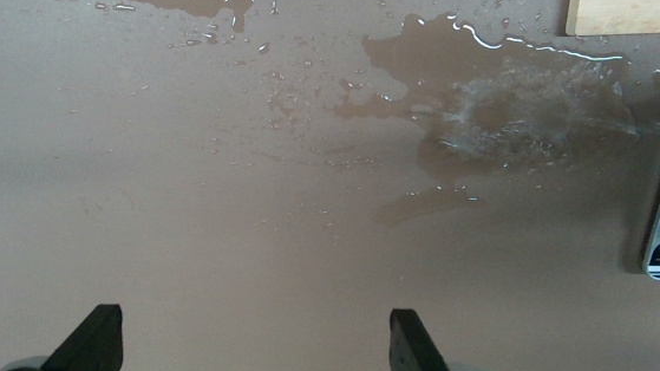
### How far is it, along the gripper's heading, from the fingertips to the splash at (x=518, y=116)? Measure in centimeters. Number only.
29.8

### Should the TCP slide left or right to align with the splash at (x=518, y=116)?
right

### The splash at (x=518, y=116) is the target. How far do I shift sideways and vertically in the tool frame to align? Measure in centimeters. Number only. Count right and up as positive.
[24.2, 8.1]

